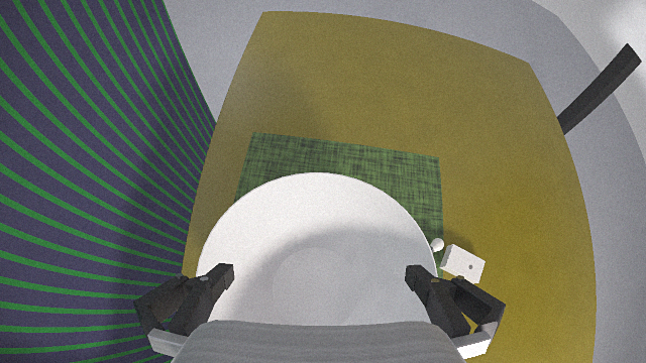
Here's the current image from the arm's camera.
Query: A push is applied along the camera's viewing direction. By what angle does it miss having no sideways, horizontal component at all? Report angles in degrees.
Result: 24
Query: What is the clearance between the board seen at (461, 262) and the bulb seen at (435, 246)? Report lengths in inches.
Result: 0.4
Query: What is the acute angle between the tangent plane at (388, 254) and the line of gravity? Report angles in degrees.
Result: 33
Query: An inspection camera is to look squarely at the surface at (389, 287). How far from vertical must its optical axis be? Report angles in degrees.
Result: 55
